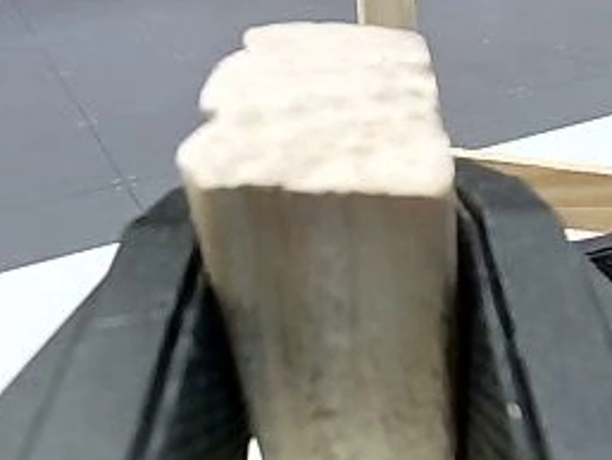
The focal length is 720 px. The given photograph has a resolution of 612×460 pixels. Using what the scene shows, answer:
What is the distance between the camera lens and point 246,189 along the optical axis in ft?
0.207

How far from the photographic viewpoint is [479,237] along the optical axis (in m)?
0.071

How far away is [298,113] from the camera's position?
0.070m

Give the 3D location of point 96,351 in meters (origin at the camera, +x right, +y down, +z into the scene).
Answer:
(-0.018, 0.010, 0.066)

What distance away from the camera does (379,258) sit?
0.212 feet

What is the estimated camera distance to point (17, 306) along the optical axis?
1.493 feet

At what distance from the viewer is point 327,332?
6.9cm

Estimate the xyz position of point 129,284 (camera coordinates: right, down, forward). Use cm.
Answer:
(-1.6, 0.5, 7.1)

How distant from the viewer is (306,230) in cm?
6.4

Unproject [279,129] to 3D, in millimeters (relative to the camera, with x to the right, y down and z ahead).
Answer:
(-2, -9, 68)

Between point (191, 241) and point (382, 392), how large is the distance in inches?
0.96

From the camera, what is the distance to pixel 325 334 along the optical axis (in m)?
0.070

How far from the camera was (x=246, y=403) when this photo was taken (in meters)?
0.080

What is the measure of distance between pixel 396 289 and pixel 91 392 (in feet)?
0.088
